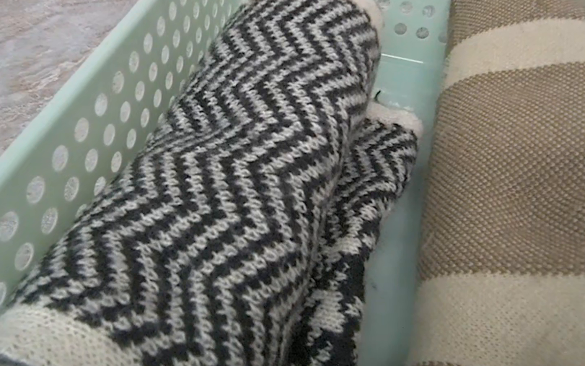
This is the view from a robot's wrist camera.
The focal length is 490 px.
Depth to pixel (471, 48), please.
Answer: Roughly 0.240 meters
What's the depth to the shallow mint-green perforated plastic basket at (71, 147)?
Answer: Roughly 0.169 meters
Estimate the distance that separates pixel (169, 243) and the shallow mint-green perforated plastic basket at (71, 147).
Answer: Roughly 0.055 meters
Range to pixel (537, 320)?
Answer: Roughly 0.158 meters
